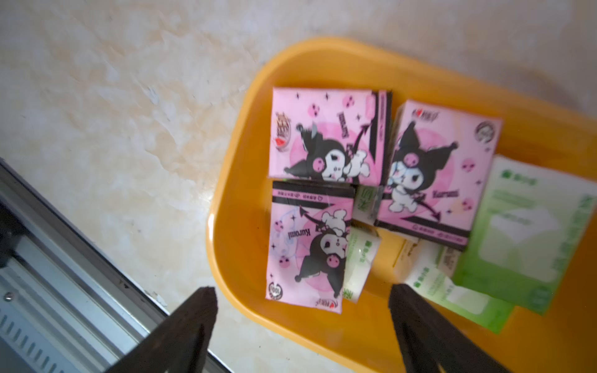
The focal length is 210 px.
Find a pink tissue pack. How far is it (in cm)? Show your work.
Pixel: (446, 140)
Edge pixels: (390, 159), (484, 185)
Apparent size = sqrt((484 - 390)^2 + (185 - 159)^2) = 98 px
True size: about 5.3 cm
Distance from the camera = focal length * true size / apparent size = 210 * 5.3 / 98 = 11.4 cm
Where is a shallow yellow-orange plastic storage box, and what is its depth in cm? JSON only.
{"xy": [535, 122], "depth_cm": 11.4}
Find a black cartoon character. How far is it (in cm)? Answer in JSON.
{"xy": [415, 163], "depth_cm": 12.0}
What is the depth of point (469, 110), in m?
0.124
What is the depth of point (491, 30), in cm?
16.1
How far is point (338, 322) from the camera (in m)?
0.144
